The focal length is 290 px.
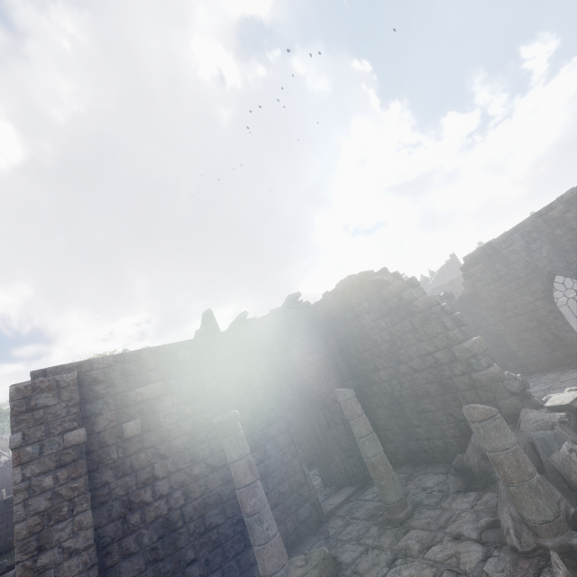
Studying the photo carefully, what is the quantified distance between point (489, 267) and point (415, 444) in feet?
36.1

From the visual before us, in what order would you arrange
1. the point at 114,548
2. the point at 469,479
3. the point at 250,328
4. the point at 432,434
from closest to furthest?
the point at 114,548 < the point at 469,479 < the point at 432,434 < the point at 250,328

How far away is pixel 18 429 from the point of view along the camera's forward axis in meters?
6.65

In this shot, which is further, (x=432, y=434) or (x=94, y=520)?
(x=432, y=434)

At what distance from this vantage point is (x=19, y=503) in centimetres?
617

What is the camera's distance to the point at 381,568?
19.2 ft

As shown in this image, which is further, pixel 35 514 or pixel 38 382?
pixel 38 382

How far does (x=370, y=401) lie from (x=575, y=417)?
5.94 metres

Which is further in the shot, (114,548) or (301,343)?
(301,343)

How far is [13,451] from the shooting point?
646 cm

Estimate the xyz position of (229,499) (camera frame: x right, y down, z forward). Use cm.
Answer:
(-168, 602, 822)

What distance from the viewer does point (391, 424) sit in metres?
10.5

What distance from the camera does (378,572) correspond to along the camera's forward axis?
580 centimetres

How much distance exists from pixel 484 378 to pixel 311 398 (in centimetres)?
590

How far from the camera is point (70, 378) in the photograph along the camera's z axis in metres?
7.52

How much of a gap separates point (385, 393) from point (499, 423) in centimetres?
564

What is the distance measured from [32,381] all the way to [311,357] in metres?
8.66

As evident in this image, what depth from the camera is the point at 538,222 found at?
13820mm

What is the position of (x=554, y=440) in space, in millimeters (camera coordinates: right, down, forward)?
(5543, 3172, 6023)

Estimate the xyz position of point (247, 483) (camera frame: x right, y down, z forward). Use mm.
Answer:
(-845, 4022, 5945)

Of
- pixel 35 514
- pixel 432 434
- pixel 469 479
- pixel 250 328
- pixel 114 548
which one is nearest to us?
pixel 35 514

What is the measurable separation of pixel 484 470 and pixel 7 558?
87.7 ft

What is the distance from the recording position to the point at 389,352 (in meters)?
10.2
